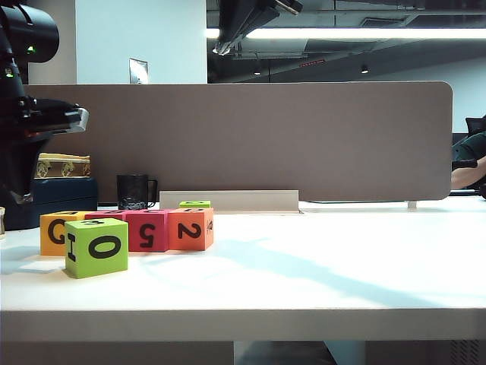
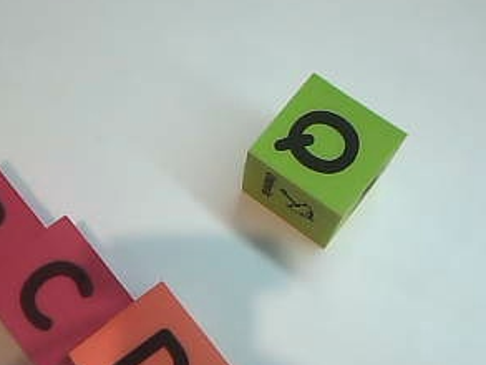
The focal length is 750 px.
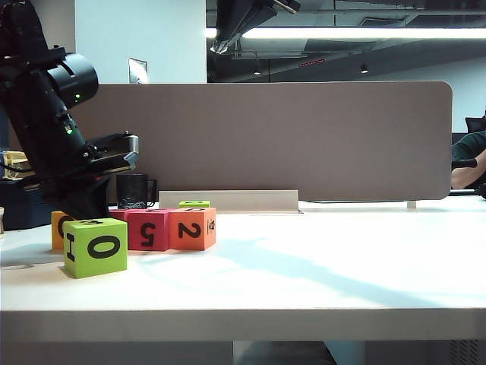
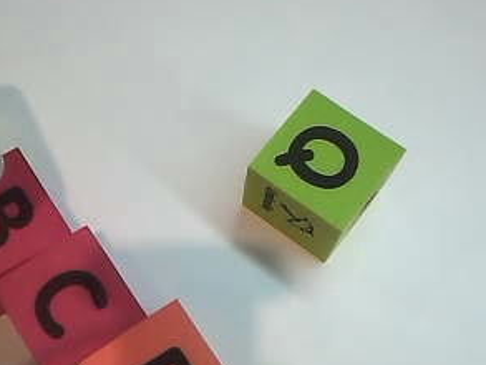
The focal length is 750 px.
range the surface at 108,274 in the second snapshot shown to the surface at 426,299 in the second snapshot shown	158 mm.
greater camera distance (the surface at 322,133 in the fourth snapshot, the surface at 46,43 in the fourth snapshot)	The surface at 46,43 in the fourth snapshot.
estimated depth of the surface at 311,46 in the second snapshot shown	423 mm.
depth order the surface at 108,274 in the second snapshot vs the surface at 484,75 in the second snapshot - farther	The surface at 484,75 in the second snapshot.
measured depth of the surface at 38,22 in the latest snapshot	427 mm.
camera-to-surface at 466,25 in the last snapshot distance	439 mm.
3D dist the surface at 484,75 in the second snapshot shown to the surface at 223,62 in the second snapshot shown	138 mm.
